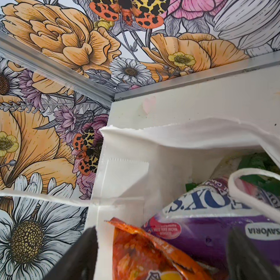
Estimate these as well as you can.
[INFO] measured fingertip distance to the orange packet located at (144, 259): 0.059 m.
